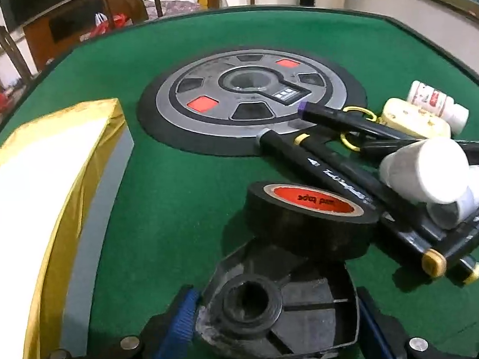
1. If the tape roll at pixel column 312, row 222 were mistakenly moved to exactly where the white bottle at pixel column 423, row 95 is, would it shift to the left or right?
Right.
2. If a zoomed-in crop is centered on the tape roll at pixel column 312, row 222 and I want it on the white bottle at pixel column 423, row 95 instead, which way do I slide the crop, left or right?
Right.
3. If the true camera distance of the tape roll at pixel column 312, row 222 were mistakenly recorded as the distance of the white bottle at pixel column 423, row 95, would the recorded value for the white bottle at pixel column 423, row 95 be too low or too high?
Too low.
